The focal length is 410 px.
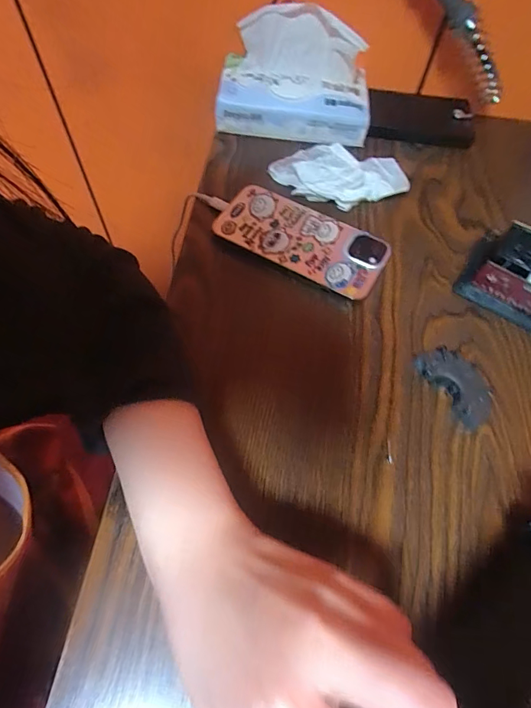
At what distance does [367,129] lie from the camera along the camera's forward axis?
1.328 feet

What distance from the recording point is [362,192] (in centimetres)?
37.2

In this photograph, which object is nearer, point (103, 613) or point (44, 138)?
point (103, 613)

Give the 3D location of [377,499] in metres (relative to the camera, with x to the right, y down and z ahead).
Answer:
(0.072, 0.093, 0.268)

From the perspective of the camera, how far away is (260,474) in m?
0.272

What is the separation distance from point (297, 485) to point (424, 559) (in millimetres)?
86

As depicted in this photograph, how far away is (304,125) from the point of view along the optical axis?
0.407 meters

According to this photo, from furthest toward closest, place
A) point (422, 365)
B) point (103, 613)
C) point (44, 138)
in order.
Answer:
point (44, 138)
point (422, 365)
point (103, 613)

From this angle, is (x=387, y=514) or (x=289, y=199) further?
(x=289, y=199)

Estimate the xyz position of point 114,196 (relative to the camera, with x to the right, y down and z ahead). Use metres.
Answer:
(-0.248, -0.258, 0.673)

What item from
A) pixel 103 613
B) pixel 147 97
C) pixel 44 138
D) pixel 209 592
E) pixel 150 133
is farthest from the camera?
pixel 44 138

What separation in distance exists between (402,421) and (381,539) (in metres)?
0.078

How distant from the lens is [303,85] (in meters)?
0.396

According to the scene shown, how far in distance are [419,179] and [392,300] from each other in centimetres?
15.2

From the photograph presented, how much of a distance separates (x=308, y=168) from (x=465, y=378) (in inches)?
8.88

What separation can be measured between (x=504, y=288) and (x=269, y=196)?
0.689ft

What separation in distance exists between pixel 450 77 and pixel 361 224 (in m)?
0.202

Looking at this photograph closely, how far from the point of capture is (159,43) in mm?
409

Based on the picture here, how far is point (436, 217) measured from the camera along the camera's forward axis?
38.3cm

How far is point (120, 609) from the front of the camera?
235 millimetres

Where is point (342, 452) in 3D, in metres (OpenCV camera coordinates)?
(0.052, 0.066, 0.278)

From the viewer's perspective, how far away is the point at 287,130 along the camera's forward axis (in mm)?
413
